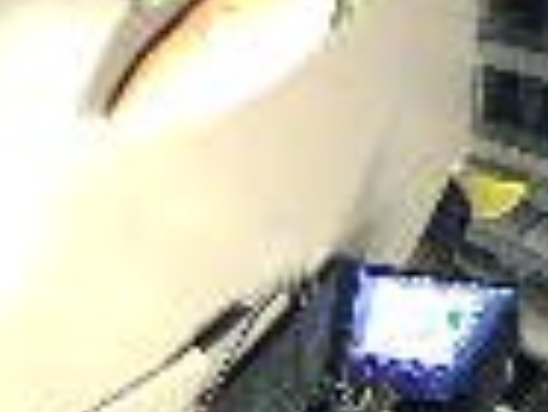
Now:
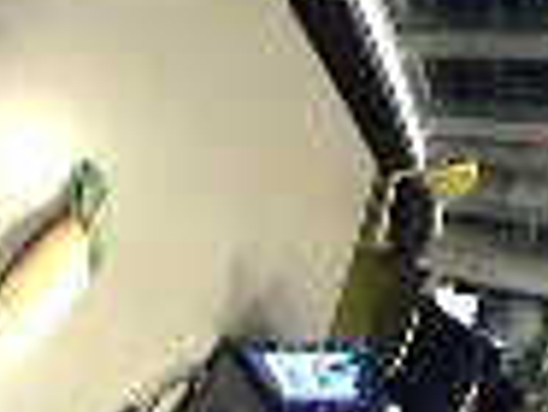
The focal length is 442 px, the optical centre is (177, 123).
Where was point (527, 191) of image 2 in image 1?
[542, 237]
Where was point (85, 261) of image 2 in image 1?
[330, 9]
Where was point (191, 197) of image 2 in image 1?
[374, 44]
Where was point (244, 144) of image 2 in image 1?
[419, 19]
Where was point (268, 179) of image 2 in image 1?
[419, 78]
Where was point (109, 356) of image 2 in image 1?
[247, 215]
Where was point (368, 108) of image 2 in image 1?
hidden
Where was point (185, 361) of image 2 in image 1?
[298, 266]
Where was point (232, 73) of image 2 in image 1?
out of view
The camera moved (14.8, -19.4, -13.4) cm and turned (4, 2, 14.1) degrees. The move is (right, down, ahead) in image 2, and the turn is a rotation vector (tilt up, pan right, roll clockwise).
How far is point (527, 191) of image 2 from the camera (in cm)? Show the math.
Match in image 1: (542, 237)
Lens distortion: too large to triangulate
Depth ≈ 345.7 cm
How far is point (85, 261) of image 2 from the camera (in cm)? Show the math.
Match in image 1: (330, 9)
Lens distortion: too large to triangulate
Depth ≈ 38.9 cm
